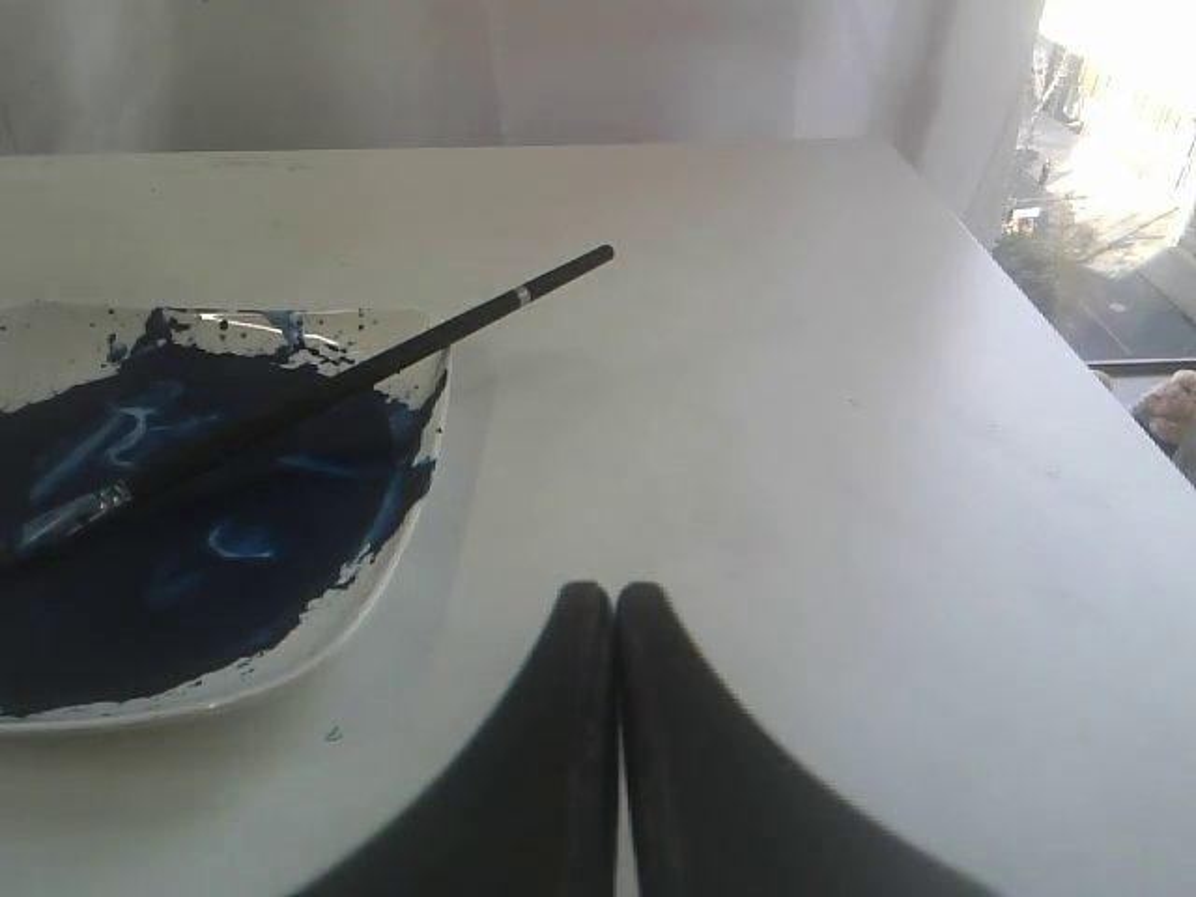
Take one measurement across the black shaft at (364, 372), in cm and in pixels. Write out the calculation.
True span ~ 25.0 cm
Edges: (129, 490), (612, 249)
Apparent span = sqrt((612 - 129)**2 + (490 - 249)**2) = 540 px
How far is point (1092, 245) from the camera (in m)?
2.034
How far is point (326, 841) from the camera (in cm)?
26.2
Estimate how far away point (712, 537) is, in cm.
36.0
